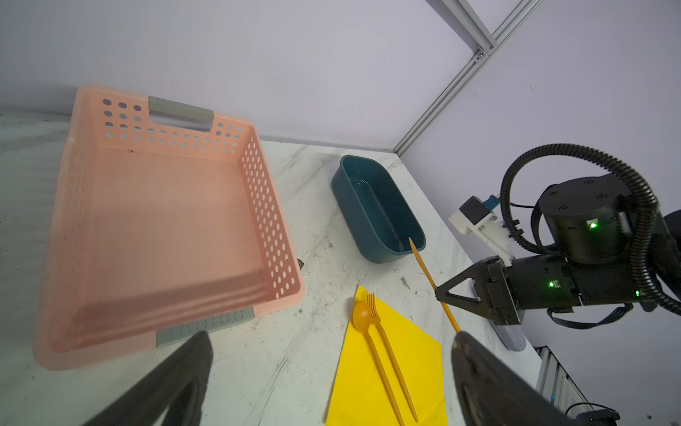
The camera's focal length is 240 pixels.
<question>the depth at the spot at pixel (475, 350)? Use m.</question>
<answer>0.081</answer>
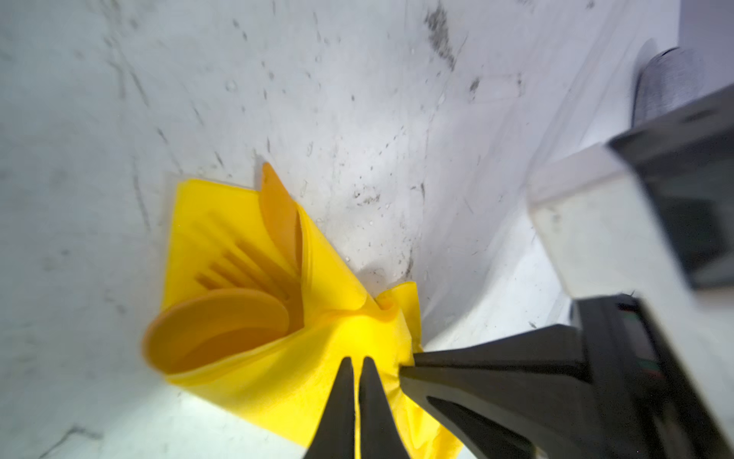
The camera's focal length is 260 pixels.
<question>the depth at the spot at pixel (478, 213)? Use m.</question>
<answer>0.163</answer>
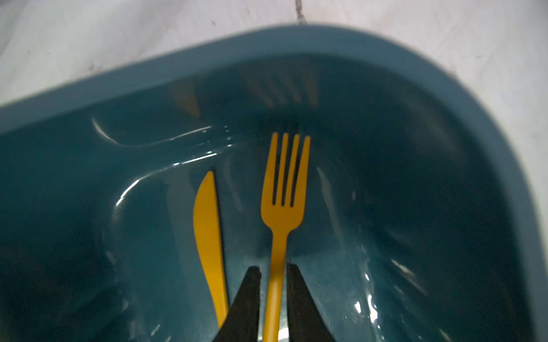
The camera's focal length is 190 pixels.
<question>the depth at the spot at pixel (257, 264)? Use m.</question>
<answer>0.107</answer>
